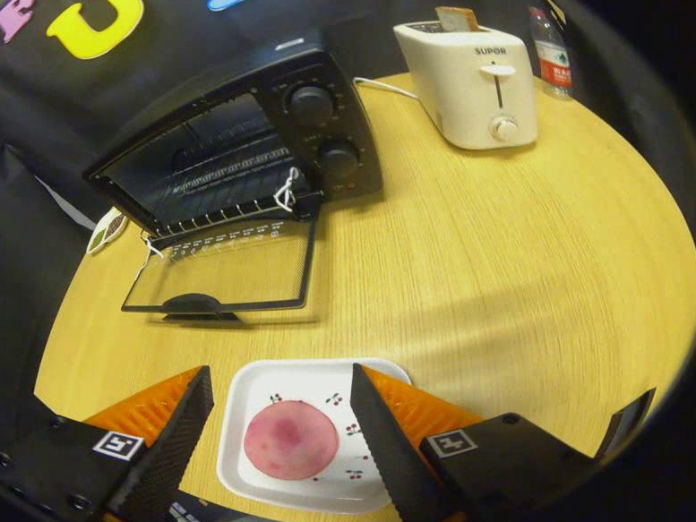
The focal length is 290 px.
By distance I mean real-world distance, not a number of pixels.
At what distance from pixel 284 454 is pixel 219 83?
0.340 meters

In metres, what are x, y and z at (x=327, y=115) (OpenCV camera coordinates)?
(-0.010, -0.128, 0.201)

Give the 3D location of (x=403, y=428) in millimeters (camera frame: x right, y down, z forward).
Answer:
(23, 67, 88)

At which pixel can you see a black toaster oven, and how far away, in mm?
(252,144), 405 mm

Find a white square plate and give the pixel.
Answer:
(332, 480)

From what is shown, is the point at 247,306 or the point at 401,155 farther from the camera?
the point at 401,155

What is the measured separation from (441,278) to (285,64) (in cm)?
23.2

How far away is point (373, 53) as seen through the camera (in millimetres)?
513

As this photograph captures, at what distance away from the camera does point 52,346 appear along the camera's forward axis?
37.2 cm

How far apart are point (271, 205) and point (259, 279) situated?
3.61 inches

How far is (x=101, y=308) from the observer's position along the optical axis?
37.0 centimetres

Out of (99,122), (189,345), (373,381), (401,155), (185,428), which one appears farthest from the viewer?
(99,122)

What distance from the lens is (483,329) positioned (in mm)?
208

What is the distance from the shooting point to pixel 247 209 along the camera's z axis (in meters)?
0.314

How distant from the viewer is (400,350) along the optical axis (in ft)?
0.721

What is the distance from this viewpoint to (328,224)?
0.314 m

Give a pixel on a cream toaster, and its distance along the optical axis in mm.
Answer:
[476,86], 223 mm

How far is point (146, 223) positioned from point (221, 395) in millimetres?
283

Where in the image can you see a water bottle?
(551, 55)

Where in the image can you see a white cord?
[386,87]

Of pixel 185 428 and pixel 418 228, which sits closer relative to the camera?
pixel 185 428

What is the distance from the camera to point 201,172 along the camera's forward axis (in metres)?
0.415
